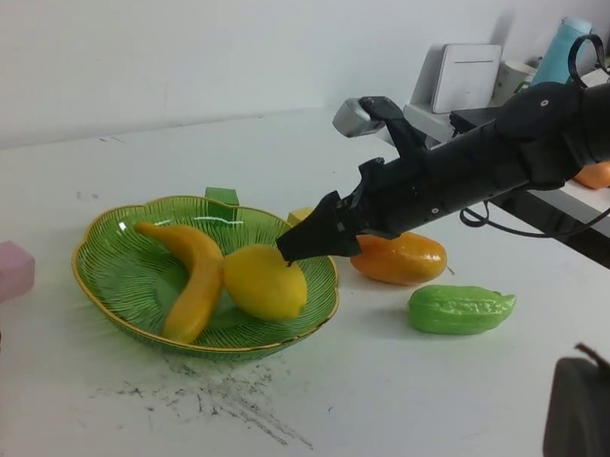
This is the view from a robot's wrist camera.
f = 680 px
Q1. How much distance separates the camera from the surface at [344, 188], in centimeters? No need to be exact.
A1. 104

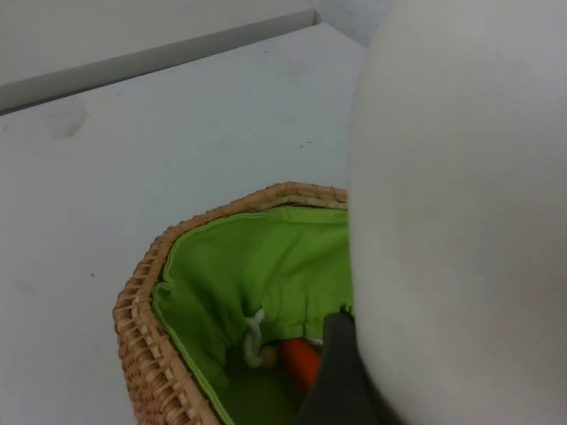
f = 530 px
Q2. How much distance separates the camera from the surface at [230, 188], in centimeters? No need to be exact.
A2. 54

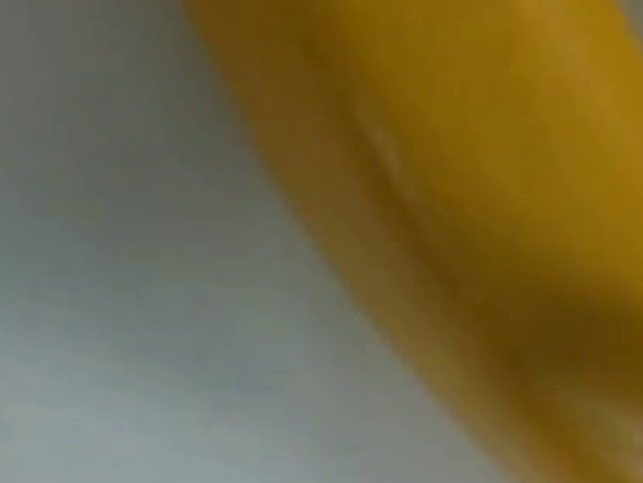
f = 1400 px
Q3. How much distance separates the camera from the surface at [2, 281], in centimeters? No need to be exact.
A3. 15

